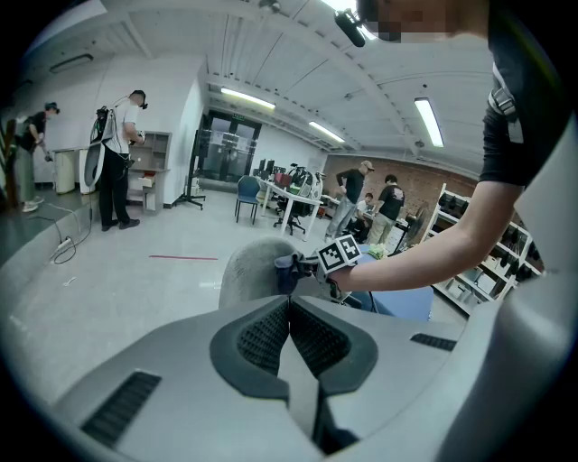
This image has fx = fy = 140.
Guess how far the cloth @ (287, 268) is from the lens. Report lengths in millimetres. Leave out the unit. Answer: 395
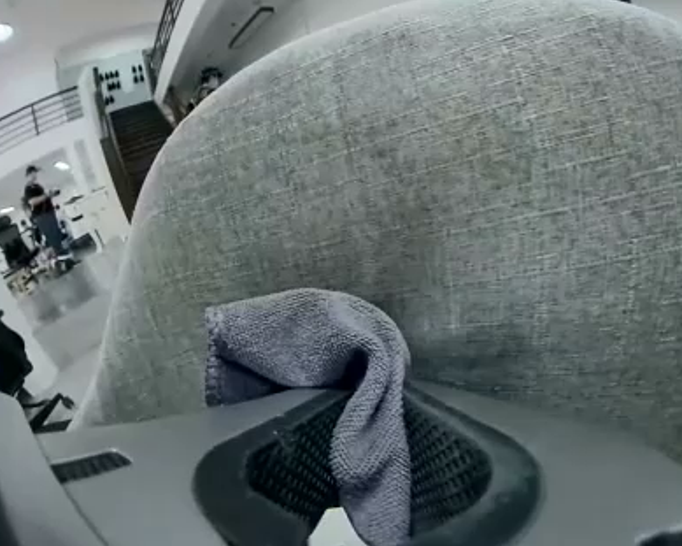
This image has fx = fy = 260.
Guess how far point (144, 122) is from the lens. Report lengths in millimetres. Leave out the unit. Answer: 4621
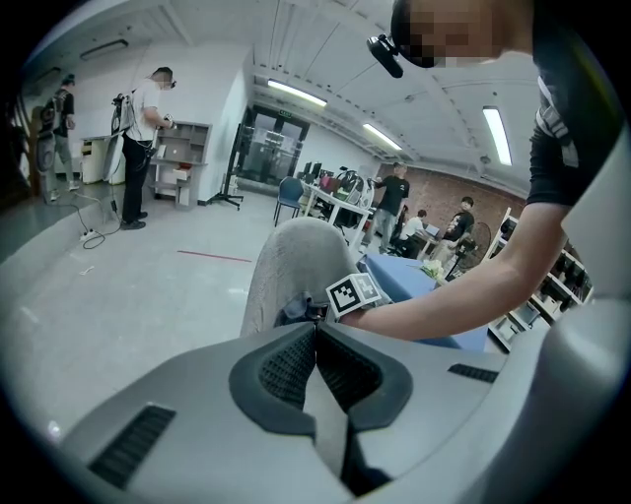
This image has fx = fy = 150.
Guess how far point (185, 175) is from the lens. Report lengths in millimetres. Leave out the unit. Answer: 1475
